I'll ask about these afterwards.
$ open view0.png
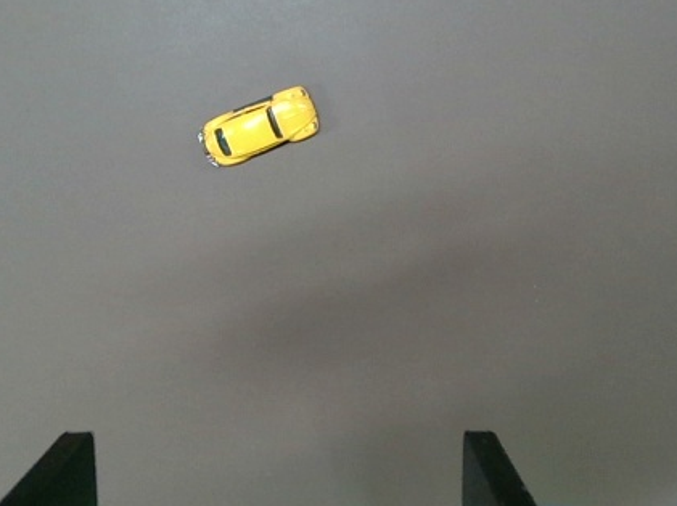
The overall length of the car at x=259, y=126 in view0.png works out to 107 mm.
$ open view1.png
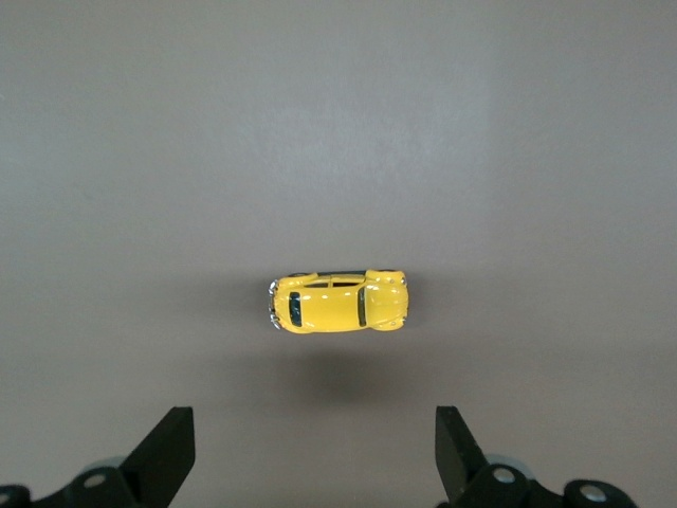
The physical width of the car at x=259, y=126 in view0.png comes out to 43 mm.
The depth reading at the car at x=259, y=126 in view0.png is 555 mm.
